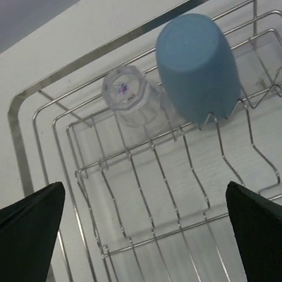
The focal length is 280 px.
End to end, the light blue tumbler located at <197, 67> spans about 97 mm.
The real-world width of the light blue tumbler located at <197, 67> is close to 66 mm.
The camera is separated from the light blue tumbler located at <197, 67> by 216 mm.
